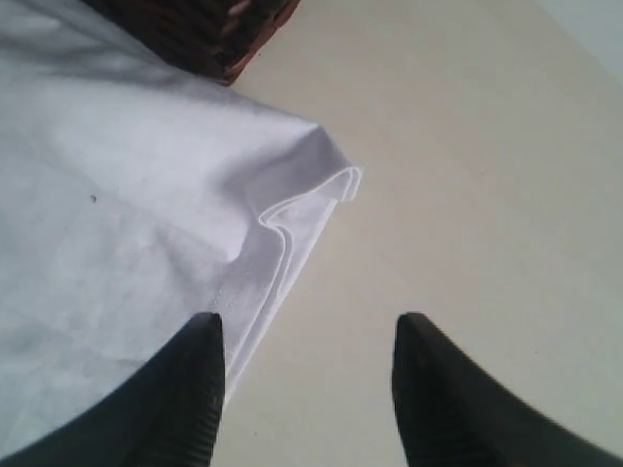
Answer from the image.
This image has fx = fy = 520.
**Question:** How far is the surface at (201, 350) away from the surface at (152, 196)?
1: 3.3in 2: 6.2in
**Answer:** 2

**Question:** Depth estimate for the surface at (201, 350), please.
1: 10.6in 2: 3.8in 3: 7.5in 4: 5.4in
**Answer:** 2

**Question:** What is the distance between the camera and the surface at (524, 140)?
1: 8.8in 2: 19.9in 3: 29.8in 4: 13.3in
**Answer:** 4

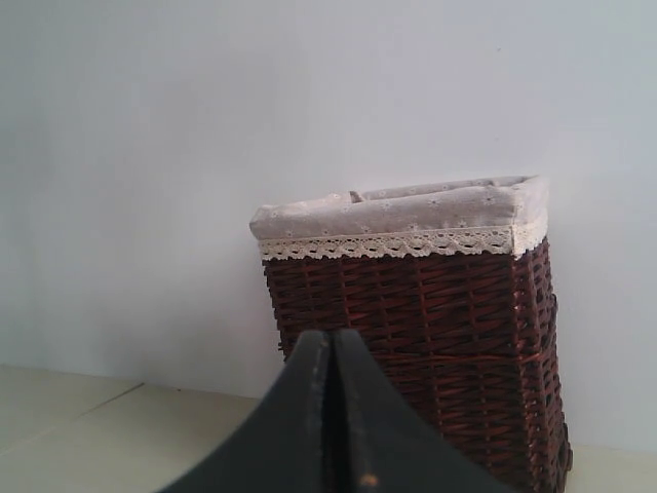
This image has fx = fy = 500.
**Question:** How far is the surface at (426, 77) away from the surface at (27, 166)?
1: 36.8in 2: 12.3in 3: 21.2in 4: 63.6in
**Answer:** 1

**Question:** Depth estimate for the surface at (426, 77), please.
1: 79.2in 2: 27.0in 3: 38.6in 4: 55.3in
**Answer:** 2

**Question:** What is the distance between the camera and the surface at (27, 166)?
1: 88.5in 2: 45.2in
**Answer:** 2

